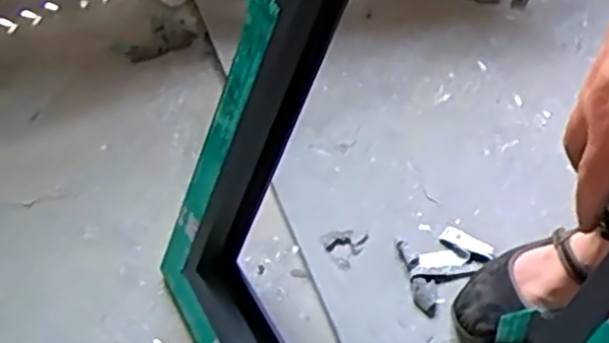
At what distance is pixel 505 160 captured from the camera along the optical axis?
96.1 centimetres

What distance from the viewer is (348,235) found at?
2.969 feet

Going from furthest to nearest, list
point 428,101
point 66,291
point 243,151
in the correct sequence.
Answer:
1. point 428,101
2. point 66,291
3. point 243,151

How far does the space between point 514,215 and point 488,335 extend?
189mm

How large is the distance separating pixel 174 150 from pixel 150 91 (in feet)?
0.45

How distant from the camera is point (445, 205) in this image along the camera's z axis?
0.92 meters

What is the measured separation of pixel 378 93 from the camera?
1068mm

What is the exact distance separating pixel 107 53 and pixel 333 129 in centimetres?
44.6

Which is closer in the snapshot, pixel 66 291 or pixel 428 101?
pixel 66 291

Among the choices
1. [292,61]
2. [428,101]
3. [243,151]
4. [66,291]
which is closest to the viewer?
[292,61]

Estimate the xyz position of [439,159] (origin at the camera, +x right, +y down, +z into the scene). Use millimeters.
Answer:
(194, -18, 973)

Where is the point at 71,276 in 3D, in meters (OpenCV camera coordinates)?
(-0.305, 0.136, 0.933)

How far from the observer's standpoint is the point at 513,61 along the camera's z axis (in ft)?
3.54

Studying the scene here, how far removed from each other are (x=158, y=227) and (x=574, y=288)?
1.814 ft

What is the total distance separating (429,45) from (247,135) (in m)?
0.51

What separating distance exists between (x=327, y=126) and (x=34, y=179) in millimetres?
435

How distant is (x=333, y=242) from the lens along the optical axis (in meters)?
0.90

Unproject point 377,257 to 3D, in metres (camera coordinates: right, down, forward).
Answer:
(0.094, 0.109, 0.881)

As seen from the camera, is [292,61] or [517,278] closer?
[292,61]

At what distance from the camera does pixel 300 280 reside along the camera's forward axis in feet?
2.92

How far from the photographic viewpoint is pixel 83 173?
3.413 ft

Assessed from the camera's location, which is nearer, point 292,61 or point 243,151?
point 292,61

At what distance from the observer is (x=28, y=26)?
127.9 cm
